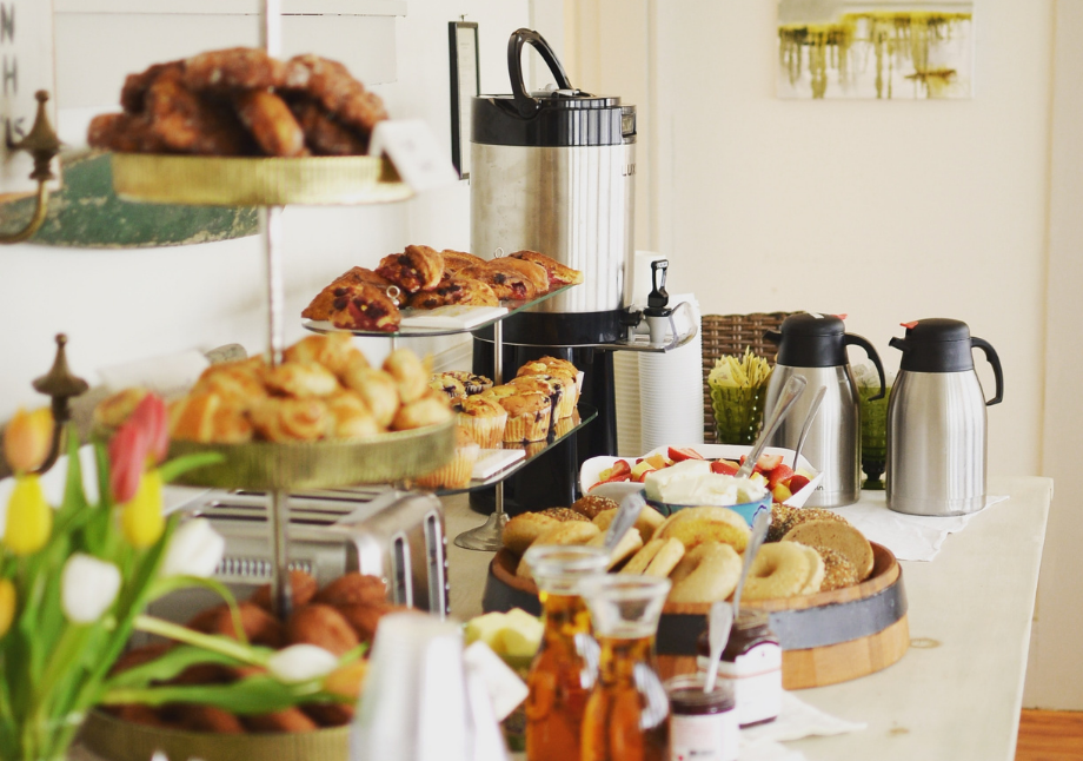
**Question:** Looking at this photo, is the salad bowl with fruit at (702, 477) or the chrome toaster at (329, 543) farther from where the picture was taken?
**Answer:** The salad bowl with fruit.

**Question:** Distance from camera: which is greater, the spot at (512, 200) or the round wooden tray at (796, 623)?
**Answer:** The spot at (512, 200).

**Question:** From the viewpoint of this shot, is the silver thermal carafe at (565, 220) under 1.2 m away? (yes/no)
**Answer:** No.

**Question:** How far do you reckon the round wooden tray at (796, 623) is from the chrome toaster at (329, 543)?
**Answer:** About 0.50 m.

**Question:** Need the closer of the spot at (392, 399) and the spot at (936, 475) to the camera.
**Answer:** The spot at (392, 399).

